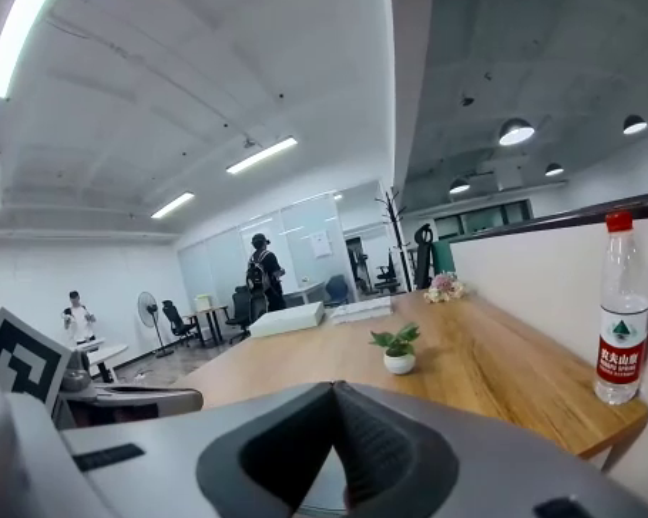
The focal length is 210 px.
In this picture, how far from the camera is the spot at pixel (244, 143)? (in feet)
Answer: 11.9
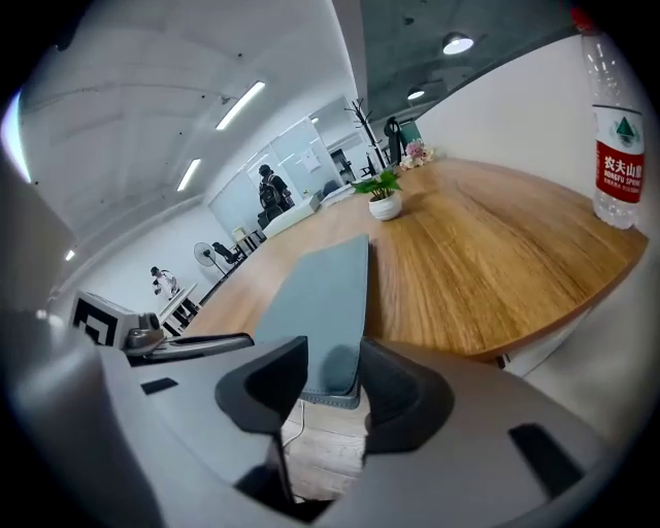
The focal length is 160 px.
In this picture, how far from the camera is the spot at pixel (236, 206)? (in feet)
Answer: 12.9
